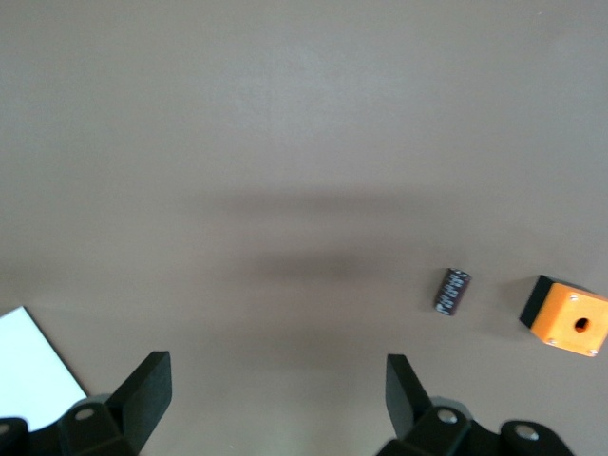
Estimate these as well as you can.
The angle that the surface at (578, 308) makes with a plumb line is 87 degrees.
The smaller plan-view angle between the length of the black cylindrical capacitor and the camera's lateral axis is 69 degrees.
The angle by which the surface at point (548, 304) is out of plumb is 3 degrees.
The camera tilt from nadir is 14 degrees.
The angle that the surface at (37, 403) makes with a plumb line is 1 degree.
